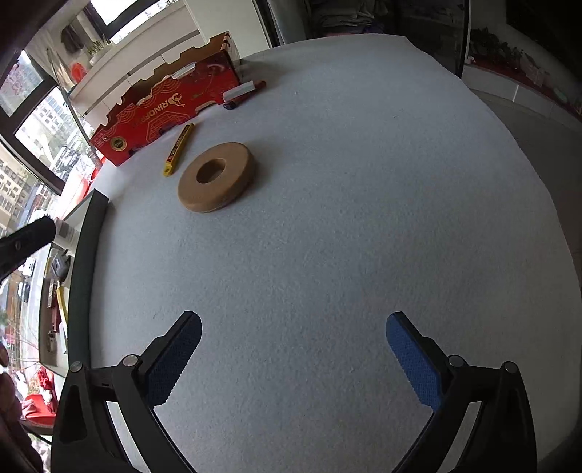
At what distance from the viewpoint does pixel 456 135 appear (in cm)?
17.2

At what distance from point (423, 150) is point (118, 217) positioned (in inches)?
15.13

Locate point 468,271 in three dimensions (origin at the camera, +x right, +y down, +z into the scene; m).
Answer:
(0.127, 0.016, 0.127)

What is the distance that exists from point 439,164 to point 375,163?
0.064m

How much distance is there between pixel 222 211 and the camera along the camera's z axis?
0.195 meters

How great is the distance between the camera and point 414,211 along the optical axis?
0.505 ft

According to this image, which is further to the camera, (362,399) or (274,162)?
(274,162)

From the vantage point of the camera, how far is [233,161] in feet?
0.639

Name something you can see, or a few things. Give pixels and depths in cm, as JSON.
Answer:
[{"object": "disc", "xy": [216, 177], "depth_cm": 20.9}]

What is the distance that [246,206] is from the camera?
190 mm

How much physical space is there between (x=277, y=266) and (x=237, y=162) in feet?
0.351

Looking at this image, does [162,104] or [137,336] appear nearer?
[137,336]

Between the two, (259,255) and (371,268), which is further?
(259,255)

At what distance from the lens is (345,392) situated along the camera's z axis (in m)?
0.119

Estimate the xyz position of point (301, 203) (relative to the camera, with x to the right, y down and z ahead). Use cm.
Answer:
(0.6, -3.6, 17.8)

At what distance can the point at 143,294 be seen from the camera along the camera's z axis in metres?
0.182

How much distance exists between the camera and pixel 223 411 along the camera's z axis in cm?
12.8

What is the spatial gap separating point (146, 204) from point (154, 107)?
6.75 inches
